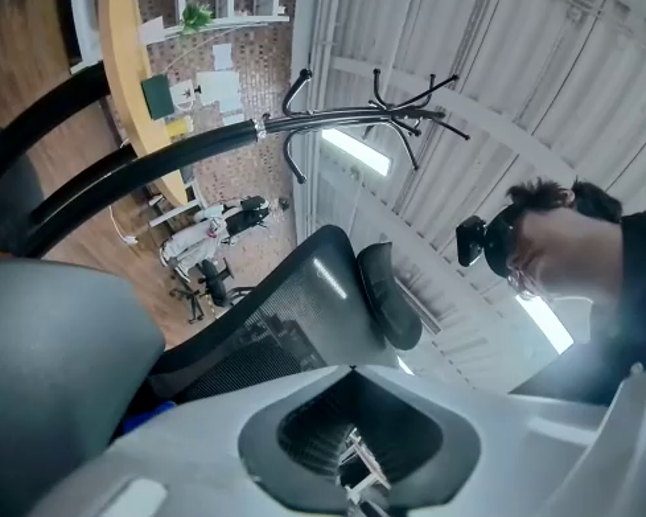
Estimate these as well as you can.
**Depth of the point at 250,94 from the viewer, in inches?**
83.3

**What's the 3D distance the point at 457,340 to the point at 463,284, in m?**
1.077

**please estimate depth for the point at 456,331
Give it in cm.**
243.7

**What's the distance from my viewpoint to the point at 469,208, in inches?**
65.4

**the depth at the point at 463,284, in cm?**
204.5

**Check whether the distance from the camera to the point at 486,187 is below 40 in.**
no

